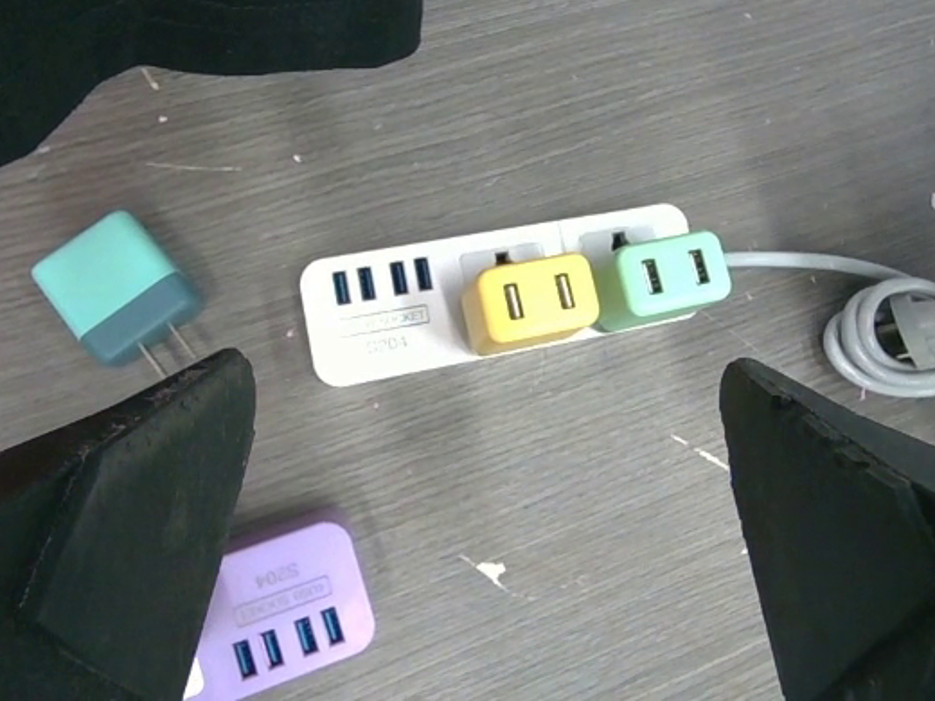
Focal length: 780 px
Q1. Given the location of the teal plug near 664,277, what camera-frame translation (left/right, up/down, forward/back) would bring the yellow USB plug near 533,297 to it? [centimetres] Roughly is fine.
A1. 5 cm to the right, 1 cm up and 1 cm forward

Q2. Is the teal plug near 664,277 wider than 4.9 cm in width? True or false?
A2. False

